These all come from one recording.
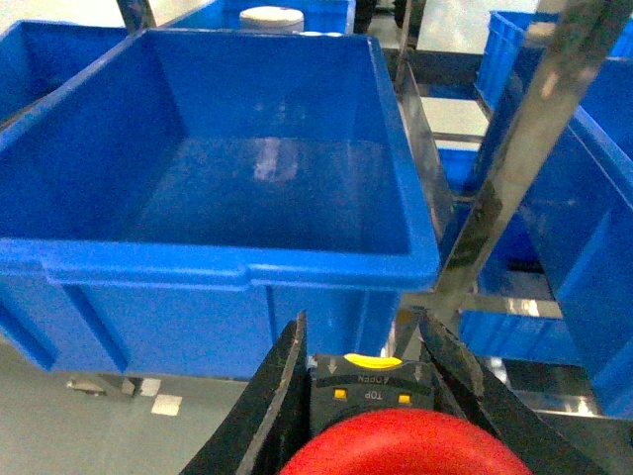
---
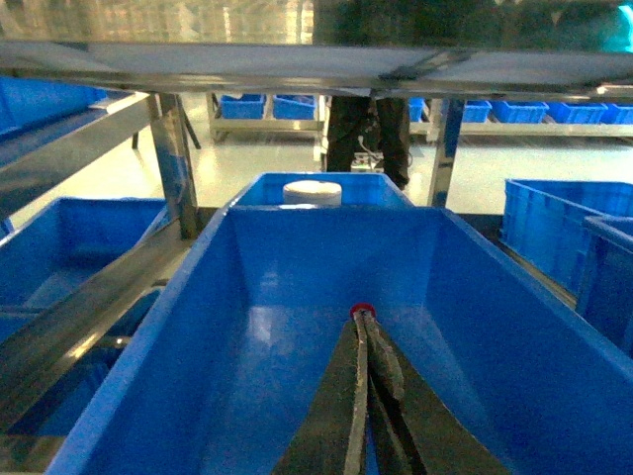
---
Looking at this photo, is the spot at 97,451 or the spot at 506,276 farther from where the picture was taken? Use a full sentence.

Of the pair the spot at 97,451 and the spot at 506,276, the one farther out is the spot at 506,276.

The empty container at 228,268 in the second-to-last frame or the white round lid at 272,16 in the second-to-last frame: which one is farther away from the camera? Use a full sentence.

Comparing the white round lid at 272,16 in the second-to-last frame and the empty container at 228,268 in the second-to-last frame, the more distant object is the white round lid.

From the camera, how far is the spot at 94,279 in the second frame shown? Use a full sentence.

Judging by eye, the spot at 94,279 in the second frame shown is 26.0 inches from the camera.

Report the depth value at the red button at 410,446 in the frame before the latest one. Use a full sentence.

The camera depth at the red button at 410,446 in the frame before the latest one is 2.3 inches.

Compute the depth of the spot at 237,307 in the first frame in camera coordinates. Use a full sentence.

The distance between the lens and the spot at 237,307 in the first frame is 10.6 inches.

